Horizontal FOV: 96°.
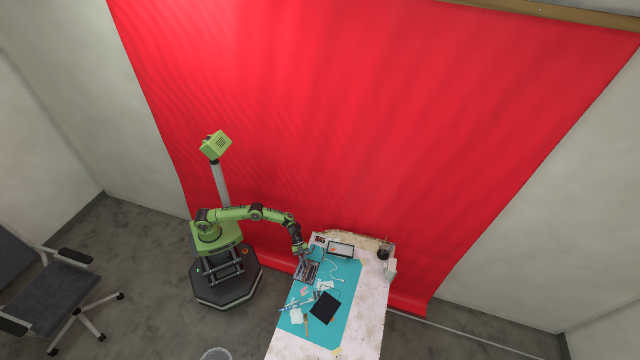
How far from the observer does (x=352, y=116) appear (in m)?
1.48

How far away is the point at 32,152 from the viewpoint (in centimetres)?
227.8

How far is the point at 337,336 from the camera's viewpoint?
61.51 inches

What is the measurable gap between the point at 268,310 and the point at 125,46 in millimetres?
2042

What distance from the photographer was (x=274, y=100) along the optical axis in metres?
1.56

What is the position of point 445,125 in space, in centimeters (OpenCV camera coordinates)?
(58.6, -25.4, 136.3)

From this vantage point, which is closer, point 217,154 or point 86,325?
point 217,154

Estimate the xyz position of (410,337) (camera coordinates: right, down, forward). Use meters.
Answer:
(0.710, 1.235, 2.291)

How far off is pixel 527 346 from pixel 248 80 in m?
2.83

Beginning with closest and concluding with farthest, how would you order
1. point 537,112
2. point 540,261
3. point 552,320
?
point 537,112
point 540,261
point 552,320

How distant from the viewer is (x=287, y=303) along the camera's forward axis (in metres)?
1.66

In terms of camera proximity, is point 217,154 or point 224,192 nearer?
point 217,154

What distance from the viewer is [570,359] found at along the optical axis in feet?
7.17

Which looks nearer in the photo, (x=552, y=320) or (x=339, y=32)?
(x=339, y=32)

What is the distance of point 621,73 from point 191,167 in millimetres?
2374

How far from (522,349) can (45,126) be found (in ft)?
13.62

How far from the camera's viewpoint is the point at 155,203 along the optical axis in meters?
2.85

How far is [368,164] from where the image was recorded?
168.3 centimetres

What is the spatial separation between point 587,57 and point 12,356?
11.998 ft

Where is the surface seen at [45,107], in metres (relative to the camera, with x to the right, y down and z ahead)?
(-2.129, -0.562, 2.266)

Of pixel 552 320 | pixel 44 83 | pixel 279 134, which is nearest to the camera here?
pixel 279 134

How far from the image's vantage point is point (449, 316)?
2421mm

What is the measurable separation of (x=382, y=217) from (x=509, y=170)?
0.78m
